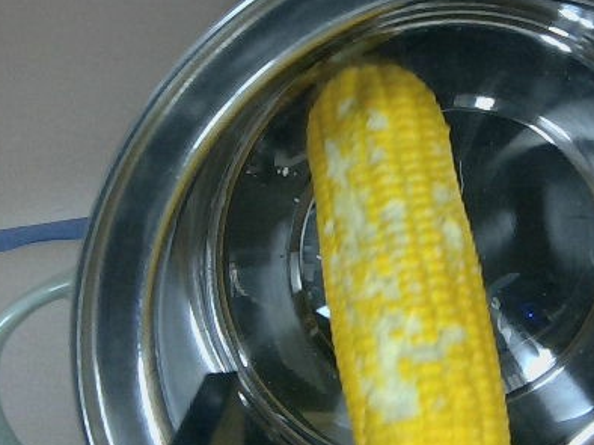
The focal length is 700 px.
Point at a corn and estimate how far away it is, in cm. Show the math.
Pixel: (413, 340)
Opposite edges: (329, 302), (480, 274)
Apparent span = sqrt((480 - 329)^2 + (302 - 274)^2) = 154 px
Actual span: about 4.9 cm
Depth = focal length * actual span / apparent span = 700 * 4.9 / 154 = 22.3 cm
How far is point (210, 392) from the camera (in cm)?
14.3
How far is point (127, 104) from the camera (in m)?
0.315
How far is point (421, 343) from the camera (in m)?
0.209
